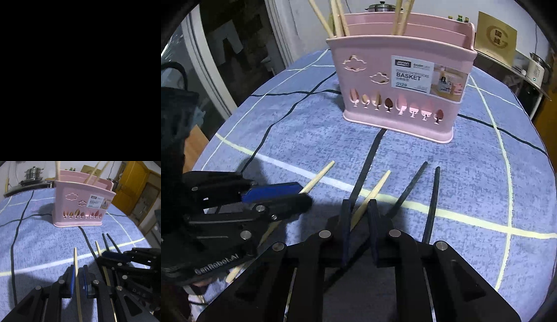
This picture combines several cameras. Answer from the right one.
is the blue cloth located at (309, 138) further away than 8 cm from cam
Yes.
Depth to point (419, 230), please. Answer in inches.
4.3 in.
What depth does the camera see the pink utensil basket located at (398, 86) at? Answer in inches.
5.2 in.
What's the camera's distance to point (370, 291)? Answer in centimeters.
8.6 cm.
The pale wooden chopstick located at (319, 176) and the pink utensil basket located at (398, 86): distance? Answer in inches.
4.7 in.
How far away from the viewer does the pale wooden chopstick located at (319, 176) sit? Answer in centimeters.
15.0 cm.
